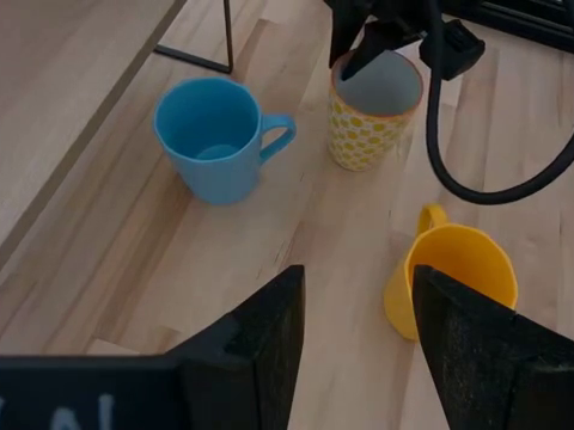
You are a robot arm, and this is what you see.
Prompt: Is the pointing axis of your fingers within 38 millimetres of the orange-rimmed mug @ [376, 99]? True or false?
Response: false

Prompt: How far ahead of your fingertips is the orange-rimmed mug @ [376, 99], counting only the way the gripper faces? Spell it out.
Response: two hundred eighty-seven millimetres

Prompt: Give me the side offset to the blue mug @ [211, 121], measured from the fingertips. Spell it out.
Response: left one hundred twenty-five millimetres

